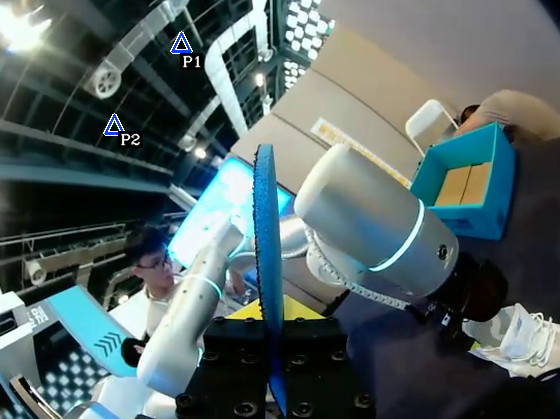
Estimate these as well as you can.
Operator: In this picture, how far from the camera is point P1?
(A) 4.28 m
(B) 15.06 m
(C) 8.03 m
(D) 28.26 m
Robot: (A) 4.28 m
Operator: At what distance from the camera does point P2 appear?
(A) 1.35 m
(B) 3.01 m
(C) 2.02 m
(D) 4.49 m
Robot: (D) 4.49 m
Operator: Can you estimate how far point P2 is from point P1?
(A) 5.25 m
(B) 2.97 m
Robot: (B) 2.97 m
